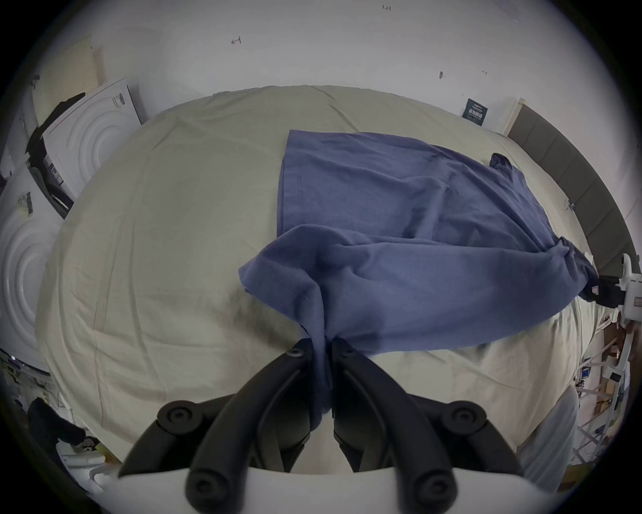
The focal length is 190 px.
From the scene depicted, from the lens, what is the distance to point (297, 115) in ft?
1.08

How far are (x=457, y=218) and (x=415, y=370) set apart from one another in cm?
18.1

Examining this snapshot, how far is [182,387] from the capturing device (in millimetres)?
104

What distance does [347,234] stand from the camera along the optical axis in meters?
0.15

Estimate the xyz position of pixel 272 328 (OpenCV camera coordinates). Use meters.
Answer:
(-0.037, 0.054, 0.136)

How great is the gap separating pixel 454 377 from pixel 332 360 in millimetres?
130

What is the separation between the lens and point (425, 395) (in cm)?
11.2

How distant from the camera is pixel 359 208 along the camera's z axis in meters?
0.19

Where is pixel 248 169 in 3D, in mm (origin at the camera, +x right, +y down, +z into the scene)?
(-96, -117, 224)

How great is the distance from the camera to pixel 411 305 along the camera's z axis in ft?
0.41

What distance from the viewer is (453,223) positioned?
0.625ft

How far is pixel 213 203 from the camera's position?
19.4 centimetres

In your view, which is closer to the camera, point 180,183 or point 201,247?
point 201,247

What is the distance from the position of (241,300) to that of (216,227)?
8.7 centimetres

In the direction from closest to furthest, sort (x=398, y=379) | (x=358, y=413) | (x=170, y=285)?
(x=358, y=413) → (x=398, y=379) → (x=170, y=285)

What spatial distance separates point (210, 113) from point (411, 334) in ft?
2.10

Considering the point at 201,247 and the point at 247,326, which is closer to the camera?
the point at 247,326

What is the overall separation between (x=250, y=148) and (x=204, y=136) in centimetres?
15.0

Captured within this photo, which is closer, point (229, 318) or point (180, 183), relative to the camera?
point (229, 318)

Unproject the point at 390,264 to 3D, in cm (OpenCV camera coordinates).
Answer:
(5.1, 0.5, 13.6)

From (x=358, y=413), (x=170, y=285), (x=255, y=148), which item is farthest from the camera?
(x=255, y=148)

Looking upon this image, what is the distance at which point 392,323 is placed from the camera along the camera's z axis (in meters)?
0.12

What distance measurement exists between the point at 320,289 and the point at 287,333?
45 mm
